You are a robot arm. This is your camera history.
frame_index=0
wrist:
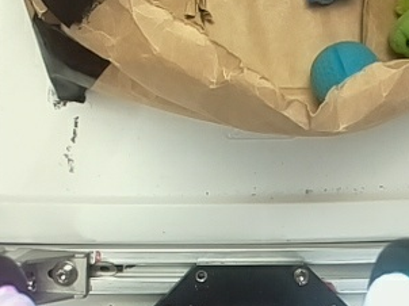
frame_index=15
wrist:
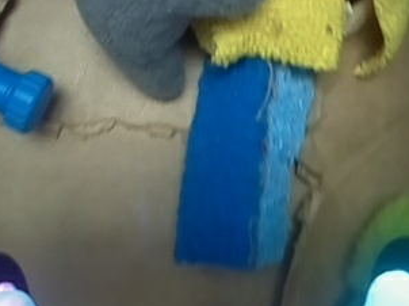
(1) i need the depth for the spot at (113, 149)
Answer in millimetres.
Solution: 141
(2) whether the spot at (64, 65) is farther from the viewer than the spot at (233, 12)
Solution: Yes.
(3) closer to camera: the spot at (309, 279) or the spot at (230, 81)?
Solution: spot at (230, 81)
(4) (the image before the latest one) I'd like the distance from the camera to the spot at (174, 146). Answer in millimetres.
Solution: 291
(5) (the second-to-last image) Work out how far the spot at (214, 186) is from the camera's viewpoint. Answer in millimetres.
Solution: 290
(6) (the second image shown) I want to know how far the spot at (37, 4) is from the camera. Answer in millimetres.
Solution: 134
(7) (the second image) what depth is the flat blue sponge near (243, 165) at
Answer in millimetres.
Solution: 120
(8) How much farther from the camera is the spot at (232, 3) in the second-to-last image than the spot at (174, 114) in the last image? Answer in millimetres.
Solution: 142
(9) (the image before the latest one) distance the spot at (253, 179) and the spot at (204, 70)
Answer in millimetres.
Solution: 140
